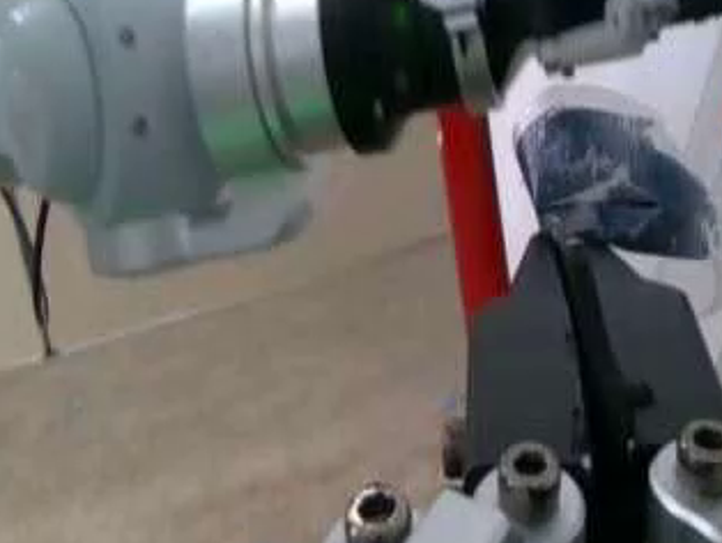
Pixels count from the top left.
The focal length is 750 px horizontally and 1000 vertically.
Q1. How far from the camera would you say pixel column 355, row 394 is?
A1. 144.0 cm.

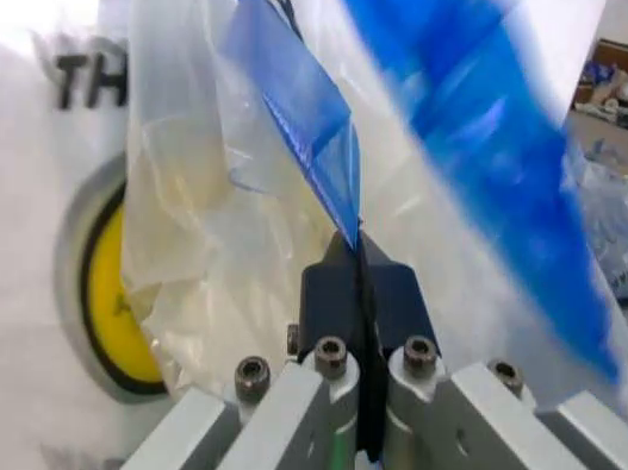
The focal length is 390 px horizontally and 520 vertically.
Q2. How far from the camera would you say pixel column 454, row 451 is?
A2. 7.2 cm.

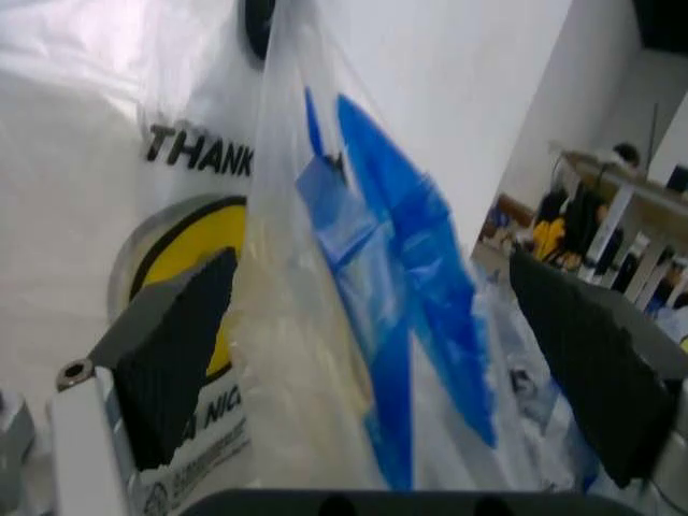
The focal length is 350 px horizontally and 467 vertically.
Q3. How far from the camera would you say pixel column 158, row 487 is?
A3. 25.9 cm.

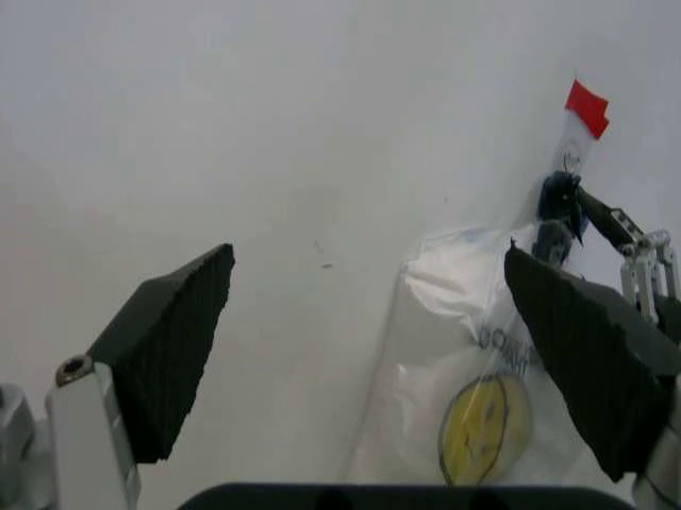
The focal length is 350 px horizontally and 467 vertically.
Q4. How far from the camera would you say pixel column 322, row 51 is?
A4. 35.2 cm.

